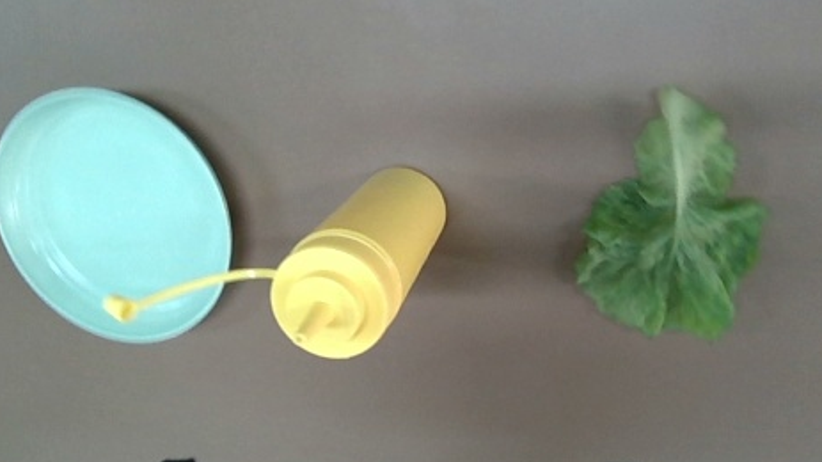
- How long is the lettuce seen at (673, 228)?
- About 15.4 centimetres.
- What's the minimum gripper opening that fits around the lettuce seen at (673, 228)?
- About 10.7 centimetres.
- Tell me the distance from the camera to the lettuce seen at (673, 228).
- About 44.3 centimetres.
